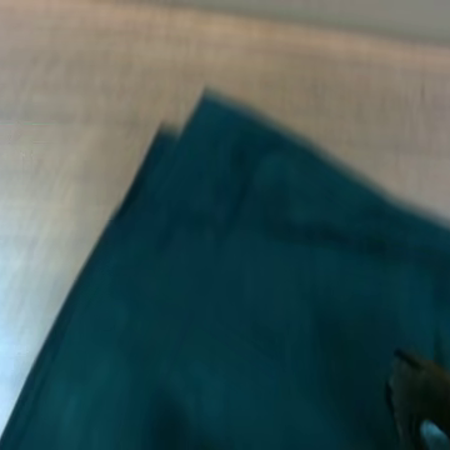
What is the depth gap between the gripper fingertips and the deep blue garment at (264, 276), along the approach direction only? Roughly 112 mm.
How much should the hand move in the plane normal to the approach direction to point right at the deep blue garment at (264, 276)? Right by 38 mm, down by 48 mm.
